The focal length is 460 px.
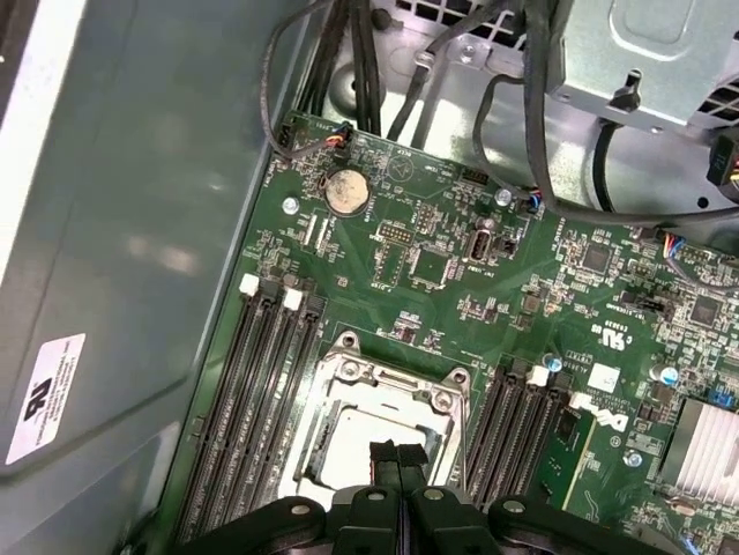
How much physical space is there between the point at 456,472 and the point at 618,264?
126 millimetres

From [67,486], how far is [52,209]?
91mm

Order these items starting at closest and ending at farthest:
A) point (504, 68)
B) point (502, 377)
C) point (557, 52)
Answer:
point (557, 52) < point (502, 377) < point (504, 68)

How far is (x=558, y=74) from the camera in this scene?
0.137 metres

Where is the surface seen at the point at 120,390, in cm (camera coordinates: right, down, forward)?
(-8.2, 3.5, 14.8)

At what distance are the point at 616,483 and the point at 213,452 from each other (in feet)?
0.646

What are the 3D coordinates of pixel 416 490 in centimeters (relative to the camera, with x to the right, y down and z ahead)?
(1.1, 5.1, 11.2)

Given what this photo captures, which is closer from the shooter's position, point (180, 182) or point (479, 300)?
point (180, 182)

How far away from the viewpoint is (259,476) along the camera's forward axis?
22.0 centimetres

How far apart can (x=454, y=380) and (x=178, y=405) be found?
12.9 centimetres

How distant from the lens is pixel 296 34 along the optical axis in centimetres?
20.1

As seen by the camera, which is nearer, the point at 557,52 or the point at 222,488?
the point at 557,52

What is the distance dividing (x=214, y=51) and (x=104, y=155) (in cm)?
5.5

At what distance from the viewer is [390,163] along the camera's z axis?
21.7 cm

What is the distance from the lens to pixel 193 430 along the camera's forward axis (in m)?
0.220

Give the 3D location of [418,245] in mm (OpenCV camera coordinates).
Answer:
(23, -18, 218)

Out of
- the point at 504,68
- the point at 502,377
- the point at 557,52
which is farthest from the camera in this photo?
the point at 504,68

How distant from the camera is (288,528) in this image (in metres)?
0.096

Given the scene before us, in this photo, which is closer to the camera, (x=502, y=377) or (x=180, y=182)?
(x=180, y=182)

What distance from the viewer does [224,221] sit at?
0.637 ft

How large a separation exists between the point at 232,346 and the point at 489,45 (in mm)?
192

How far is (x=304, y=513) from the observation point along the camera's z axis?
10.2cm

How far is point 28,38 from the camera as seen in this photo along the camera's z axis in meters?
0.069
